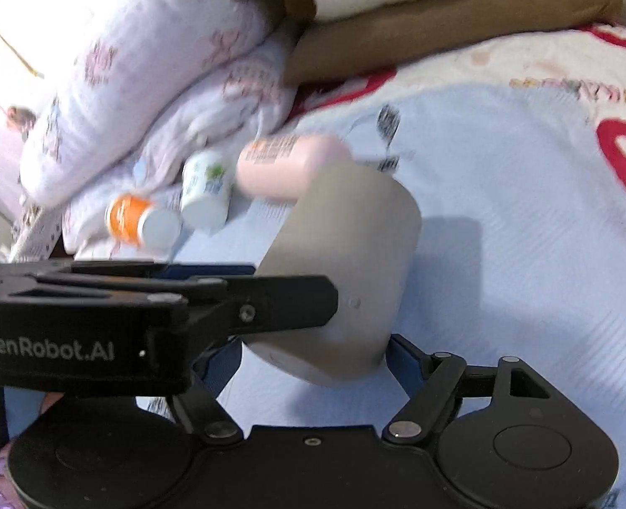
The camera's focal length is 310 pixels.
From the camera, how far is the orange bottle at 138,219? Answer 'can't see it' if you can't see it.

about 361 mm

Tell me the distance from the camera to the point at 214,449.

about 49 mm

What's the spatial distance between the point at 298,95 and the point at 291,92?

about 49 mm

